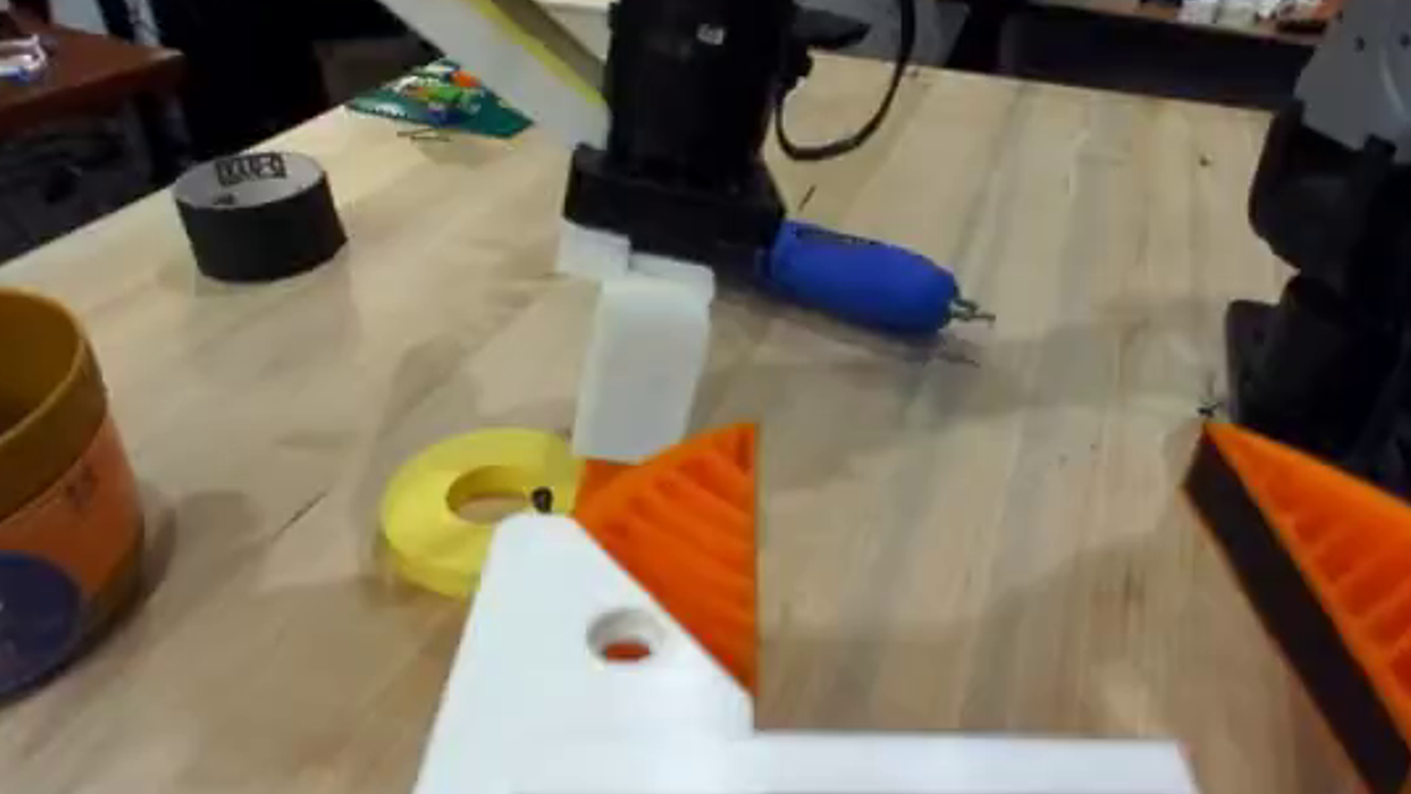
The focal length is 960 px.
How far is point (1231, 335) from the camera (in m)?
0.530
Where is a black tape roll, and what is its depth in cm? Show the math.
Position in the image: (256, 198)
Endpoints: (189, 239), (328, 193)
Size in pixels = √((328 − 189)² + (239 − 193)²) = 146 px
Actual size ≈ 8.2 cm
Distance from the camera = focal length × actual size / size in pixels = 960 × 8.2 / 146 = 53.9 cm
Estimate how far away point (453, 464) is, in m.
0.418
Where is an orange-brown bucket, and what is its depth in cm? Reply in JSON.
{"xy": [27, 513], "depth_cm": 30.6}
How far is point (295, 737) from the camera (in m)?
0.325
